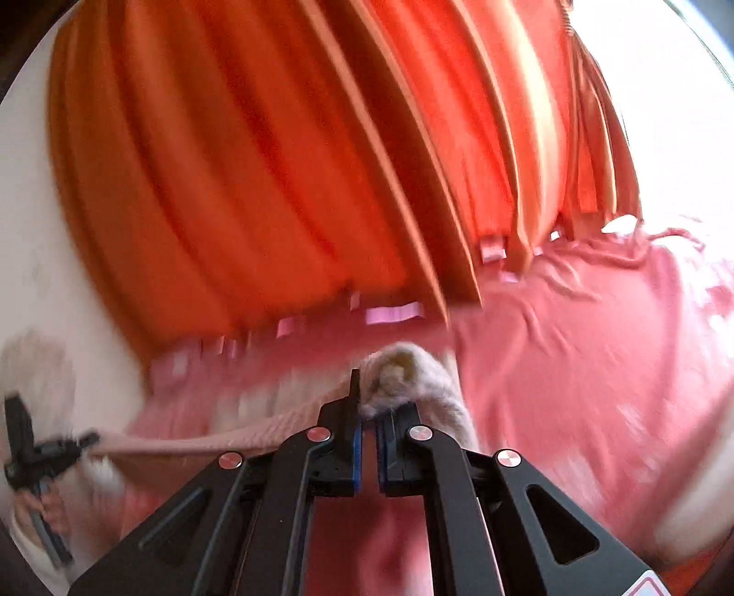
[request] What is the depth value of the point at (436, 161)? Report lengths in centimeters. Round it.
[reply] That's 46 centimeters.
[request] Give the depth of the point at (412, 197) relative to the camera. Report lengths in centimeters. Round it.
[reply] Somewhere near 53 centimeters.
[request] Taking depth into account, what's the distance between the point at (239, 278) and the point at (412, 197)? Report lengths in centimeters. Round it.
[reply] I get 46 centimeters.
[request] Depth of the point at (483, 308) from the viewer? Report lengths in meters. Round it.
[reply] I'd say 0.59 meters.
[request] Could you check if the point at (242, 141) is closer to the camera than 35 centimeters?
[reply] nope
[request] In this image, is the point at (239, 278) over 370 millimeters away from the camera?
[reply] yep
